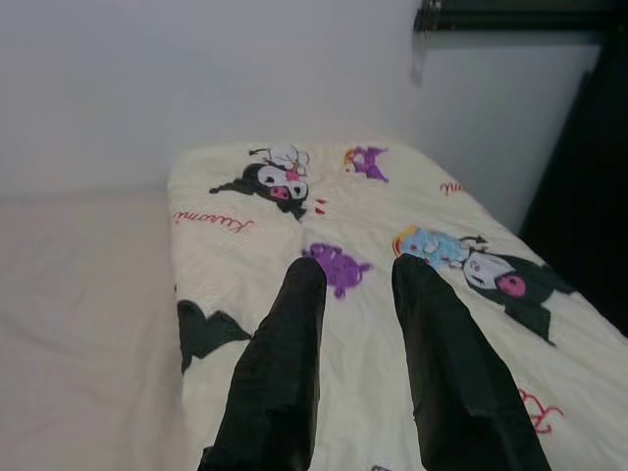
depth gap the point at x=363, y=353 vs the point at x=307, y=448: 437 millimeters.
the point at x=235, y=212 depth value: 750 millimeters.
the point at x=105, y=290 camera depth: 638 millimeters.
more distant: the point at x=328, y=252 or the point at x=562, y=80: The point at x=562, y=80.
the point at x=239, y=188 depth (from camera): 811 millimeters.
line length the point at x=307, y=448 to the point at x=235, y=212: 702 millimeters.
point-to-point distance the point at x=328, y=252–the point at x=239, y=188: 258 millimeters.
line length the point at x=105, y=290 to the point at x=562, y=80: 1159 millimeters.
